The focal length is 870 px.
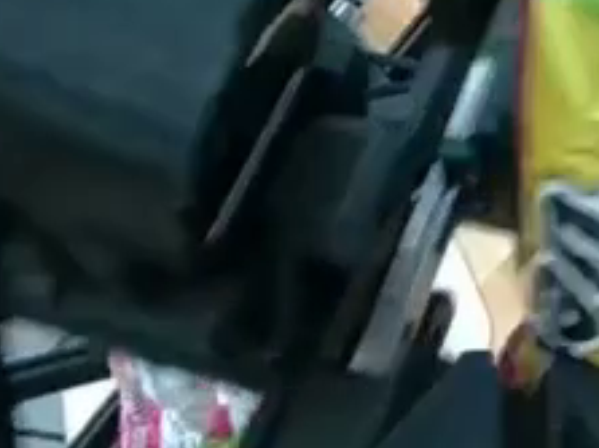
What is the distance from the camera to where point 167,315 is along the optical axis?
0.15m

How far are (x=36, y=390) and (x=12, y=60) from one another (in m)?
0.52

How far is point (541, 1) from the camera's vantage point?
3.88 inches

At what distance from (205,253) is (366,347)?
31 mm

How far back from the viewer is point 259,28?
112 mm

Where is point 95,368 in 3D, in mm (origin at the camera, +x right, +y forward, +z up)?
(-131, 599, -95)

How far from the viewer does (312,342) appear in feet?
0.46

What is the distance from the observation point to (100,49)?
108mm

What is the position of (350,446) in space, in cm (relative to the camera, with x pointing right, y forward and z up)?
(0.8, 13.0, -3.3)

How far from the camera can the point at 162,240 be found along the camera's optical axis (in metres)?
0.13

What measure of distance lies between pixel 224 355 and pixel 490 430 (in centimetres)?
7.6

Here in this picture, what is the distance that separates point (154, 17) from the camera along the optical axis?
0.352 feet

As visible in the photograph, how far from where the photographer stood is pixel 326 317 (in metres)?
0.14

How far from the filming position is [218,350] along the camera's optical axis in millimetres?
150

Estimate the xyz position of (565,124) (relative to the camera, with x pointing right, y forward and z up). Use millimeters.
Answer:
(31, 97, 11)

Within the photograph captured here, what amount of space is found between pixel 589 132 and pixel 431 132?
6.2cm
